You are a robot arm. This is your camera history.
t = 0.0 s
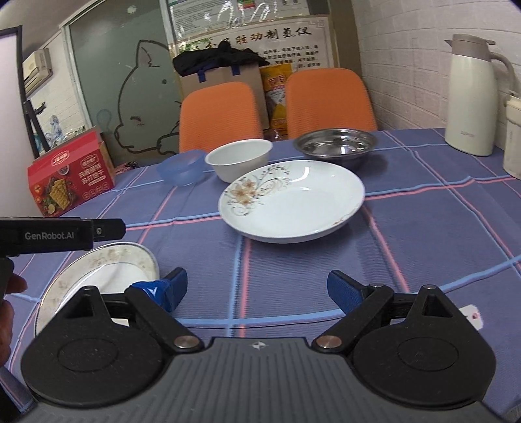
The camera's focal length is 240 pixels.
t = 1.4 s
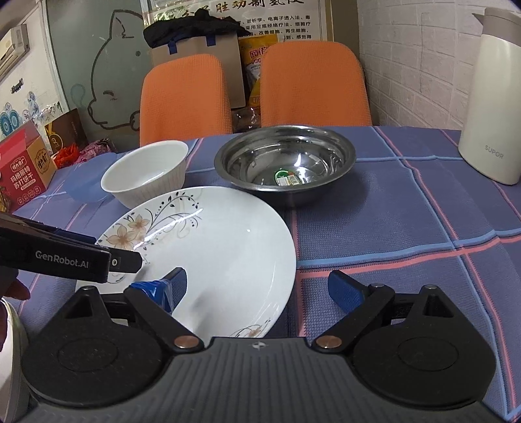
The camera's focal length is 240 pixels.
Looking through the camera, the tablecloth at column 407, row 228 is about 19.6 cm away.
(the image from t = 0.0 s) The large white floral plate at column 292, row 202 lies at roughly 32.5 cm from the camera.
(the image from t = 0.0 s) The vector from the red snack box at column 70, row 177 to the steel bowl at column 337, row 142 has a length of 60.4 cm.
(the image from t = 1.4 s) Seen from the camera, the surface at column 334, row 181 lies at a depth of 19.6 cm.
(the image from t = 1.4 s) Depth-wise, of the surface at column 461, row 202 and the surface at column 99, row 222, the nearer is the surface at column 461, row 202.
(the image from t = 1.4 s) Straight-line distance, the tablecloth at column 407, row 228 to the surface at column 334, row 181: 8.6 cm.
